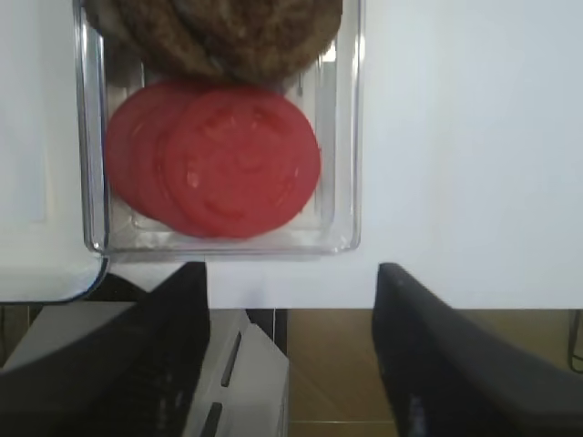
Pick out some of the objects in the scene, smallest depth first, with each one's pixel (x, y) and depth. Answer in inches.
- brown burger patty: [156, 25], 7.6 in
- brown burger patty: [256, 40], 8.1 in
- red tomato slice: [149, 142], 8.8 in
- red tomato slice: [125, 122], 8.8 in
- red tomato slice: [242, 162], 9.2 in
- clear plastic tray: [329, 94], 10.0 in

